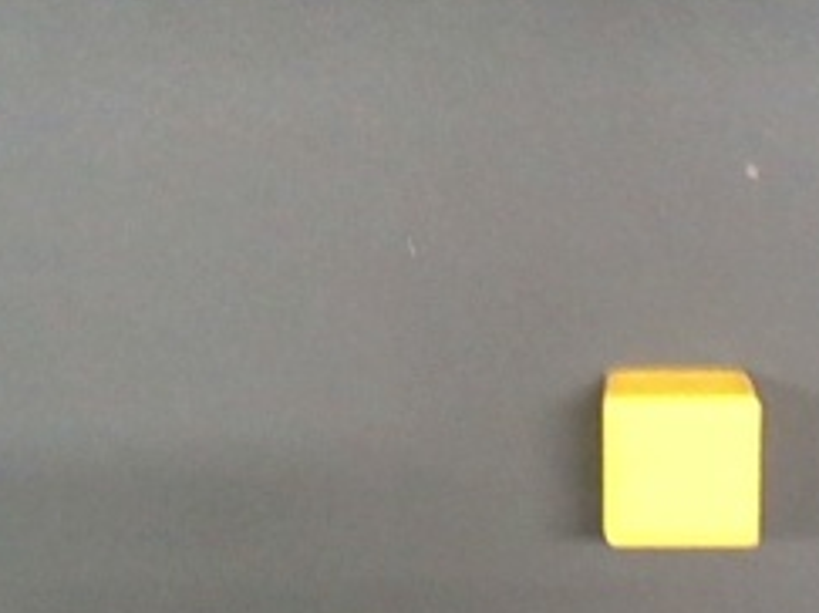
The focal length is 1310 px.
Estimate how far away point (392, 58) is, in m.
0.447
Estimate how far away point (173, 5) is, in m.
0.444
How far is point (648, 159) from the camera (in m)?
0.453
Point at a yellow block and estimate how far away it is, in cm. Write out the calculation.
Location: (679, 426)
Edges: (682, 368), (682, 547)
Apparent size = 547 - 368 = 179 px
Actual size ≈ 6.2 cm
Distance = focal length * actual size / apparent size = 1310 * 6.2 / 179 = 45.4 cm
